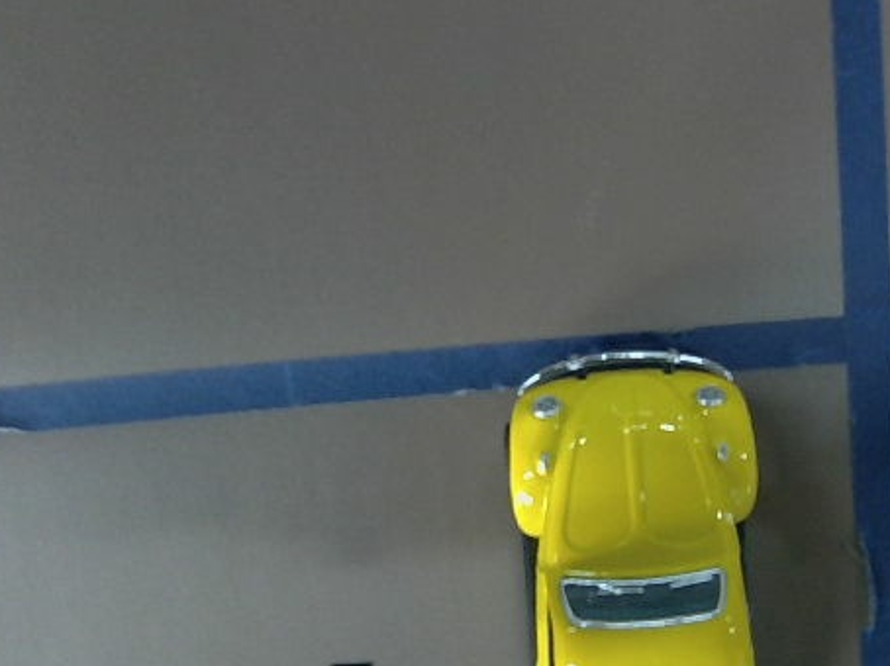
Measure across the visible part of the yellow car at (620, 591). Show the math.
Actual size ≈ 3.9 cm
Endpoints: (536, 594), (745, 587)
Size in the image = √((745 − 536)² + (594 − 587)²) = 209 px
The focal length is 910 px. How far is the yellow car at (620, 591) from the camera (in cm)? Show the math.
Depth = focal length × actual size / size in the image = 910 × 3.9 / 209 = 17.0 cm
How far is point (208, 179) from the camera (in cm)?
18.6
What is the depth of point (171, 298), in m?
0.189
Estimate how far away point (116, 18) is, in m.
0.181
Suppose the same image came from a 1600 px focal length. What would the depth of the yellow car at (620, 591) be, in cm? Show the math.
Depth = focal length × actual size / size in the image = 1600 × 3.9 / 209 = 29.9 cm
